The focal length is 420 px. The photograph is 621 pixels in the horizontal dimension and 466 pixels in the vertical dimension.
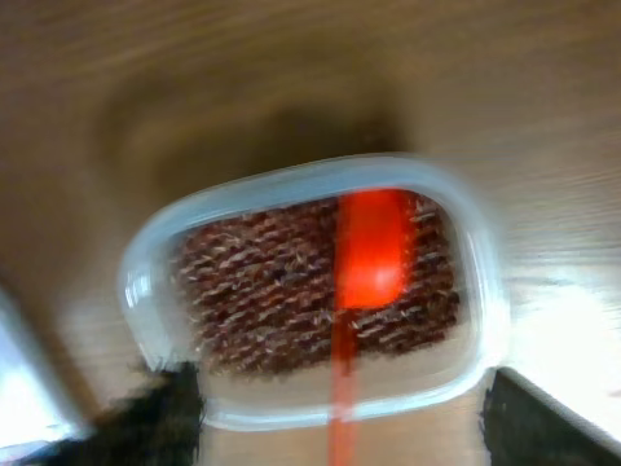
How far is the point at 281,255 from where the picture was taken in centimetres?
20.7

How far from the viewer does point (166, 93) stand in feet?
0.758

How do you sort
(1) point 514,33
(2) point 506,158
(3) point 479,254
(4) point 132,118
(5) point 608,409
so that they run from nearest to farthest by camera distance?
1. (3) point 479,254
2. (1) point 514,33
3. (2) point 506,158
4. (4) point 132,118
5. (5) point 608,409

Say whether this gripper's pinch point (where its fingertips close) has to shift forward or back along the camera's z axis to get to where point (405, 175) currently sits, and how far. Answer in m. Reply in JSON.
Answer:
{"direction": "forward", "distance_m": 0.062}

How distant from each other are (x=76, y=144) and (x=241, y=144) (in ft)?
0.313

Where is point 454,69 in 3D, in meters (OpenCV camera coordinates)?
(0.073, -0.082, 0.204)

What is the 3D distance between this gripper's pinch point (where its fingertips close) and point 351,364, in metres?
0.125

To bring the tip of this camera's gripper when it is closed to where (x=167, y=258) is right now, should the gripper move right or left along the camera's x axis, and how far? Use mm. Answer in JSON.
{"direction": "left", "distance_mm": 75}

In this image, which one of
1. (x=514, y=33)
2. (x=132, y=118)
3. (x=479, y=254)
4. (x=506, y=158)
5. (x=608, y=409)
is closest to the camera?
(x=479, y=254)

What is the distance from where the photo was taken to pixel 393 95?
0.213m

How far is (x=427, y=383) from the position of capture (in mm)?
192

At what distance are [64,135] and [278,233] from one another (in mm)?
143

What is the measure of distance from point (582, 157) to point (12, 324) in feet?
1.206

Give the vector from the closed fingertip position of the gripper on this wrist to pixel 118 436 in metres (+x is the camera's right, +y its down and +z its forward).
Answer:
(-0.037, -0.004, -0.030)

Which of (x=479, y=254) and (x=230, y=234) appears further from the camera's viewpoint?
(x=230, y=234)

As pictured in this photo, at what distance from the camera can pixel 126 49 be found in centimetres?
22.6

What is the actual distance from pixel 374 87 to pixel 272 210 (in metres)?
0.083

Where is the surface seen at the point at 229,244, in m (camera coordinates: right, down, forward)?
(-0.038, 0.005, 0.206)

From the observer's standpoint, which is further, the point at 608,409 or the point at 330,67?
the point at 608,409

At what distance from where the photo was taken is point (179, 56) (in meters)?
0.223

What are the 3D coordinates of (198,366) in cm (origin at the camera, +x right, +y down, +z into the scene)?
(-5.7, 6.9, 22.1)

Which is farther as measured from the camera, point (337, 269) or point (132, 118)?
point (132, 118)

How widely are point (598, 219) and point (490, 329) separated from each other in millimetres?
107

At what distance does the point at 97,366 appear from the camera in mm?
308

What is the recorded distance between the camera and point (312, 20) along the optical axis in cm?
20.7

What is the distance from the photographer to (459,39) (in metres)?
0.199

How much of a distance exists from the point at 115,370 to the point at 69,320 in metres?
0.047
